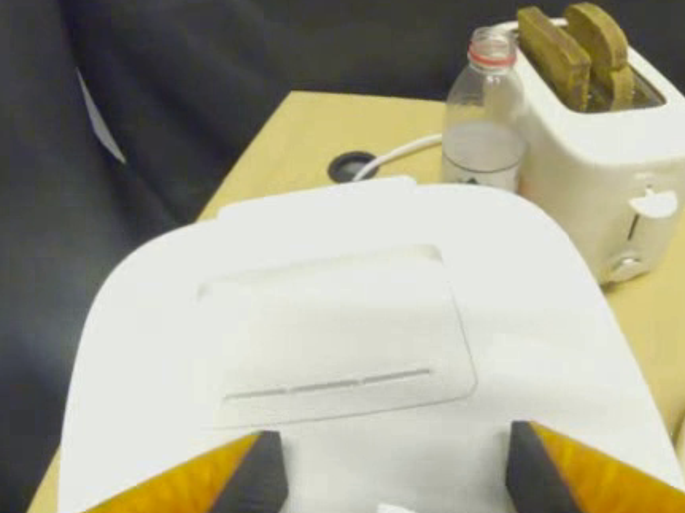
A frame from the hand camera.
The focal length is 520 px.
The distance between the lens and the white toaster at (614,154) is 0.302 m.
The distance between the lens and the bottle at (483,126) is 0.364 m.
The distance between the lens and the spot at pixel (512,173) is 0.379 m.
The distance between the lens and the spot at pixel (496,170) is 0.380 m.
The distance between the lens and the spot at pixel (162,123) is 0.851 m.
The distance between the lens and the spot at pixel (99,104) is 0.811 m.
